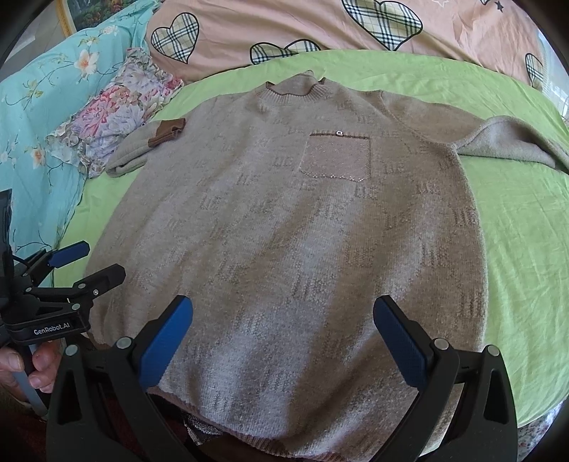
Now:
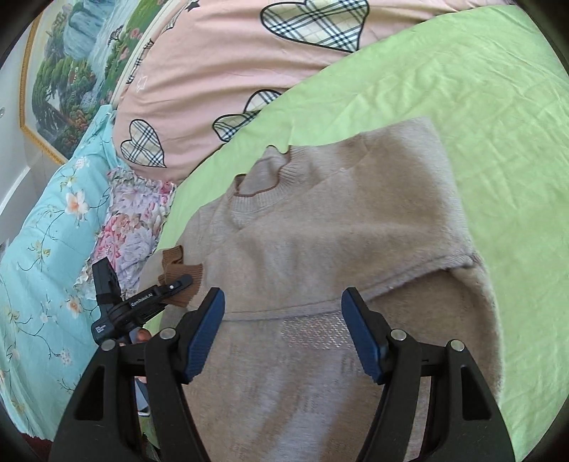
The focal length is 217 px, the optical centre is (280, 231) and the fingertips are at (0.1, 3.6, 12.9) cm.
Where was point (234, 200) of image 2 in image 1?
[265, 92]
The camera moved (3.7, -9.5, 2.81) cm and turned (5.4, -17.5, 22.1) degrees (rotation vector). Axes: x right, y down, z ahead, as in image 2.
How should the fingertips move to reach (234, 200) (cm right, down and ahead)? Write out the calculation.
Match in image 1: (265, 92)
Lens distortion: too large to triangulate
Estimated depth ≈ 32.9 cm
Right of the camera ≈ -7.3 cm
Down from the camera ≈ -4.8 cm
Offset = (right, down, depth) - fingertips = (-7.3, -4.8, 32.9) - (0.1, 3.6, 12.9) = (-7.4, -8.4, 20.0) cm
Is that point where the fingertips would close? no
